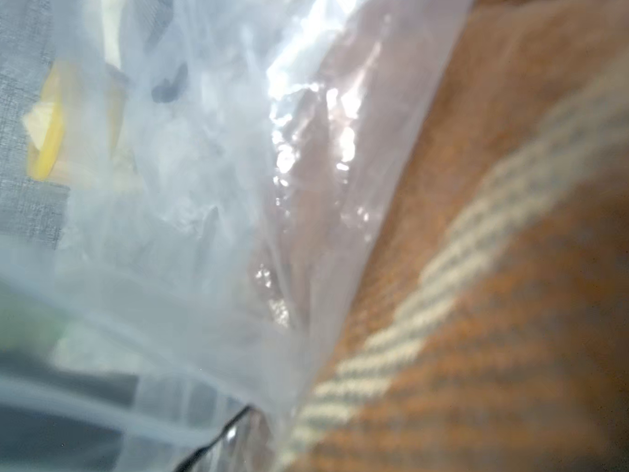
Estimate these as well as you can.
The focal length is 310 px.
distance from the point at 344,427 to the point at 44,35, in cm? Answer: The actual distance between the point at 344,427 and the point at 44,35 is close to 76.4 cm.
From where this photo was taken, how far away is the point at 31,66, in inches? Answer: Measured from the camera, the point at 31,66 is 22.5 in away.
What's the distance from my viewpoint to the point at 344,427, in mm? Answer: The estimated depth of the point at 344,427 from the camera is 67 mm.
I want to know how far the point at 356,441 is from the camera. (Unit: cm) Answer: The z-distance from the camera to the point at 356,441 is 6.3 cm.
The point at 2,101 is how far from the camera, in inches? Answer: Relative to the camera, the point at 2,101 sits at a depth of 22.0 in.
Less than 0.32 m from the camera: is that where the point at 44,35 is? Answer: No
